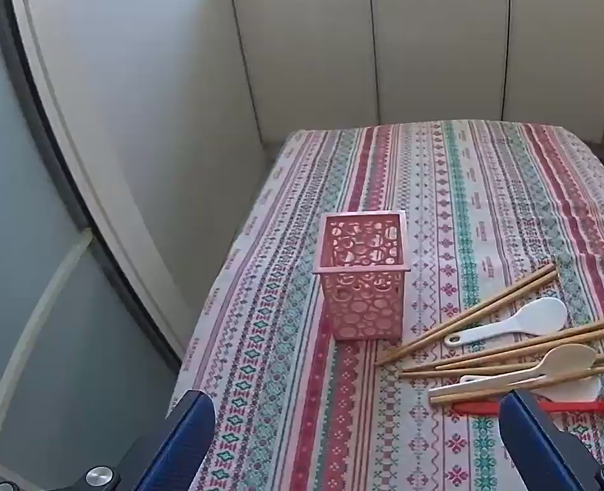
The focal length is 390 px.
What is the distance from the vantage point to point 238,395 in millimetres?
348

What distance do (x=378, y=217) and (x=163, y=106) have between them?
58.3 cm

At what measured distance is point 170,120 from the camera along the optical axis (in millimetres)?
766

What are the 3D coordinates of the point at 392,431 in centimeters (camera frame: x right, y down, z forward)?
(7.3, 15.5, 29.5)

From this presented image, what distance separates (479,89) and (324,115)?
1.647 ft

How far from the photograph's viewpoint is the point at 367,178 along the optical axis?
600 mm

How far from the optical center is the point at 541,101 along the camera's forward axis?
3.411ft

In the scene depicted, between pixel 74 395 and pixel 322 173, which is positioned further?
pixel 322 173

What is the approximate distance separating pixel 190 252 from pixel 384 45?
799mm

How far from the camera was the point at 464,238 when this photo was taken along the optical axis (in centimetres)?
46.6

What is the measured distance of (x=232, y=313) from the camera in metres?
0.426

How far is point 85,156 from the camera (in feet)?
1.206

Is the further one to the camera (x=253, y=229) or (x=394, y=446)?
(x=253, y=229)

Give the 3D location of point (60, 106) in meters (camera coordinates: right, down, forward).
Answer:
(-0.246, -0.143, 0.324)

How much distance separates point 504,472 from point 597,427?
0.102 metres

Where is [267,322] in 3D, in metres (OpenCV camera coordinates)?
(-0.037, 0.080, 0.409)

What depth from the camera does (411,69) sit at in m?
1.080

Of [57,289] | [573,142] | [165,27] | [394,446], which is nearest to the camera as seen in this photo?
[394,446]

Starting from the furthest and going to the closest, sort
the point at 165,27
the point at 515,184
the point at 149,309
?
the point at 165,27, the point at 515,184, the point at 149,309

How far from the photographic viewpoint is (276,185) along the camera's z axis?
62.7 cm

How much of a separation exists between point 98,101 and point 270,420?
21.12 inches

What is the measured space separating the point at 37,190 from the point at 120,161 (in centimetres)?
30.9

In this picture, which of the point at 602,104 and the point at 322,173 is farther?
the point at 602,104
